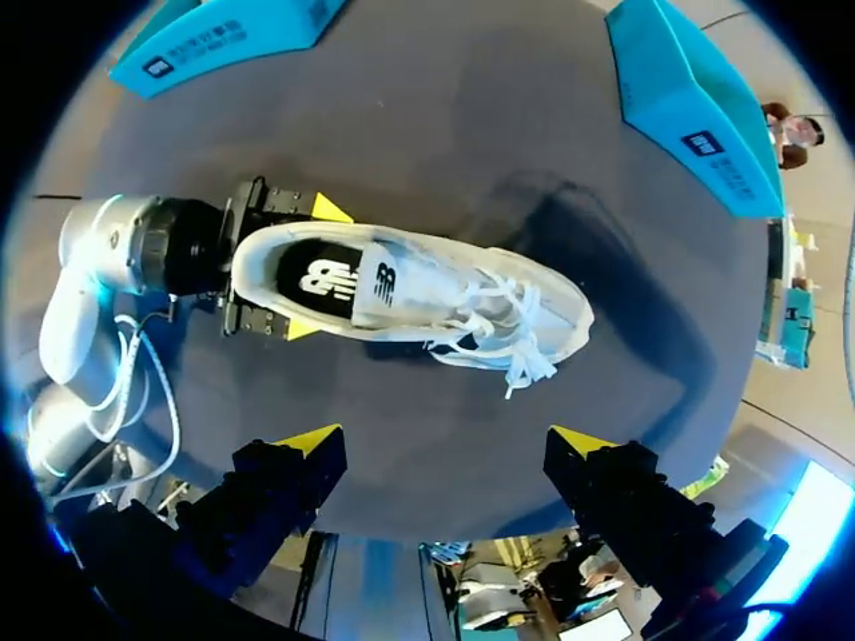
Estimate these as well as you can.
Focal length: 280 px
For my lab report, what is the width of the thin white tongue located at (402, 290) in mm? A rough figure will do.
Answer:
42 millimetres.
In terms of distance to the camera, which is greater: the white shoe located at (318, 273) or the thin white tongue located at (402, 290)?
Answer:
The white shoe.
